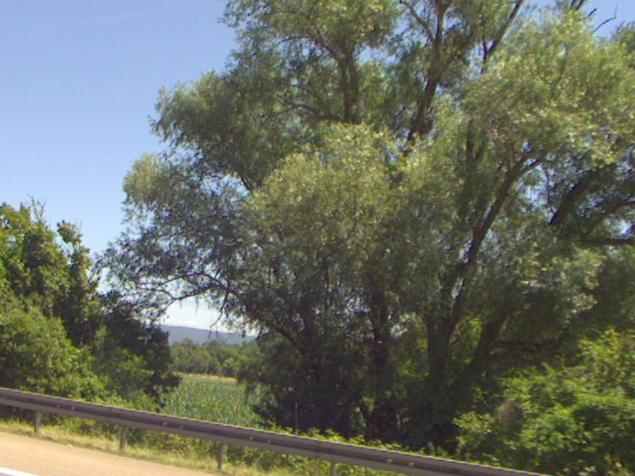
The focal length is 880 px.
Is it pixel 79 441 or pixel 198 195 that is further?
pixel 198 195

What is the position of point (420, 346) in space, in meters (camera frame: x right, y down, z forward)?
(2.66, 2.81, 23.99)

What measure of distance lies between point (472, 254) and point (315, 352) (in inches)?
198

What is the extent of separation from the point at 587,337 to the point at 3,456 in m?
13.4

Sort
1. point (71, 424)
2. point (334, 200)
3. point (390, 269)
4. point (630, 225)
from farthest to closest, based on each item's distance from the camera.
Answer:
point (630, 225), point (334, 200), point (390, 269), point (71, 424)

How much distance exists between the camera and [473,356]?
23873 millimetres

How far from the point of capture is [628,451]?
44.5 feet

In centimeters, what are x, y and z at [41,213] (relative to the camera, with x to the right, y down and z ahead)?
(-706, -66, 2215)

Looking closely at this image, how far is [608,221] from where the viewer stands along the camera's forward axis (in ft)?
88.4

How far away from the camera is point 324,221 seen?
19.1 m

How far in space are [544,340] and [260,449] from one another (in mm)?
11352

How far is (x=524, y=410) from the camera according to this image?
15.3m

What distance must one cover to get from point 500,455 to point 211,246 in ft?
47.9

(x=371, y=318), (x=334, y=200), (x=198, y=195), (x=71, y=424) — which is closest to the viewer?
(x=71, y=424)

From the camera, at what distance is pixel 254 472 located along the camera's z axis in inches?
608

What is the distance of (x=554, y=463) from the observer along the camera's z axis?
45.3 feet

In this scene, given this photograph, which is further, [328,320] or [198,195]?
[198,195]

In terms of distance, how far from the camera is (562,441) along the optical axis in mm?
13868

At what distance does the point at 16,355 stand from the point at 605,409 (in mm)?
12132

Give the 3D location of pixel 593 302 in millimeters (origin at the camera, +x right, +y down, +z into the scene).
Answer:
(5629, 1362, 19692)

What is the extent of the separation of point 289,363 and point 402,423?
379 cm

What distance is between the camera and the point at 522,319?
2310cm

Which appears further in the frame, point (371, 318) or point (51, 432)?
point (371, 318)
